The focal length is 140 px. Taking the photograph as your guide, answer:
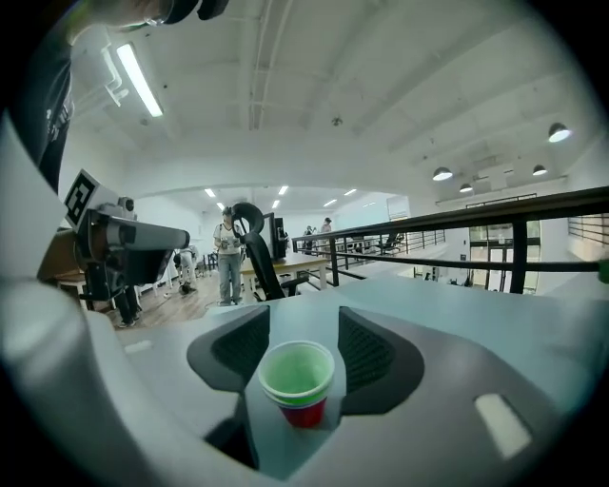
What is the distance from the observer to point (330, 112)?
249.2cm

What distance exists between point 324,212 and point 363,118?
3.306 m

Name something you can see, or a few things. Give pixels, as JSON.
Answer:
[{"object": "red cup", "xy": [304, 416]}]

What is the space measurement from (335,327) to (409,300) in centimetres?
26.2

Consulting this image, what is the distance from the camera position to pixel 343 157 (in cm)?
330.5

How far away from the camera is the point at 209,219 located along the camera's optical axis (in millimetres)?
5167

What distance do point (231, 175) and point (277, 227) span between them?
1828 millimetres

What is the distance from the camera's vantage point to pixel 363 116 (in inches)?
101.64

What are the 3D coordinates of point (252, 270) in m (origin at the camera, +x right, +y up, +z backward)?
(-0.428, -0.256, -1.130)

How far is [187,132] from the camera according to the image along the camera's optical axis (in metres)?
2.104

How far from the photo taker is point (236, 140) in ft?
8.150

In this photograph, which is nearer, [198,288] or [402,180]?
[198,288]

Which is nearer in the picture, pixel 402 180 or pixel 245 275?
pixel 245 275

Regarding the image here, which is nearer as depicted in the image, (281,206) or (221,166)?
(221,166)

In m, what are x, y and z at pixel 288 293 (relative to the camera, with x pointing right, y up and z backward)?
(-0.129, -0.432, -1.108)

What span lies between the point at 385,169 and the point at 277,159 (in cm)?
321.0

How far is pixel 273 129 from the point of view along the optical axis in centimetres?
269.1

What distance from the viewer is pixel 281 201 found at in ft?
17.057
